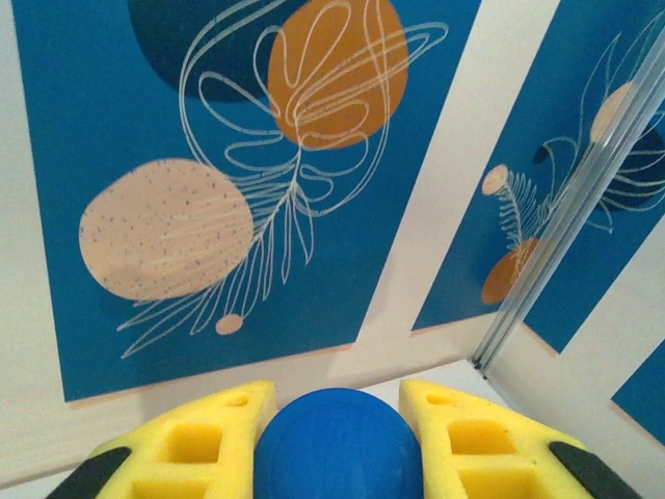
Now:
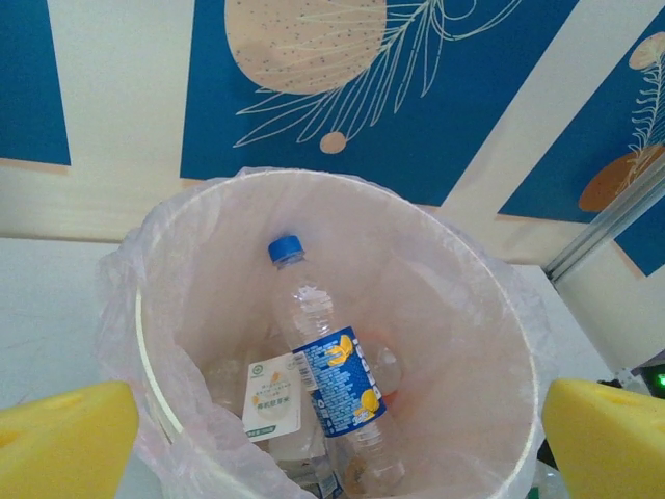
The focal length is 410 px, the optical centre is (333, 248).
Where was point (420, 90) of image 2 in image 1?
[303, 260]
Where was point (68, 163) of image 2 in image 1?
out of view
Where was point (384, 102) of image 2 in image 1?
[271, 278]
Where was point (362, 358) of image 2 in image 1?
out of view
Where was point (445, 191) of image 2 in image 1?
[355, 329]
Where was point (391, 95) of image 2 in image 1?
[275, 271]
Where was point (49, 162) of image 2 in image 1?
out of view
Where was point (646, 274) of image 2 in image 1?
[559, 352]
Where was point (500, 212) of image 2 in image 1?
[413, 329]
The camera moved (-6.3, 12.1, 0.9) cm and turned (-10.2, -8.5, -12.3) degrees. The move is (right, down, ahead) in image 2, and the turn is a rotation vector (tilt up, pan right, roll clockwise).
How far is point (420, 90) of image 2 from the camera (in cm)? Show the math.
In image 1: (303, 260)
Lens distortion: small
Corrected for the turn = (303, 260) rotated by (10.2, 8.5, 12.3) degrees = (370, 187)
Parallax in y = 187 − 90 = 97 px
Pixels from centre = 187 − 248 = -61 px
Depth = (focal length × move down − pixels from centre × move ahead) / parallax = (410 × 12.1 − (-61) × 0.9) / 97 = (4961 − (-54.9)) / 97 = 5015.9 / 97 = 51.7 cm
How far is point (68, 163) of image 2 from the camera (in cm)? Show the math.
In image 1: out of view, so can't triangulate
Depth ≈ 48.7 cm
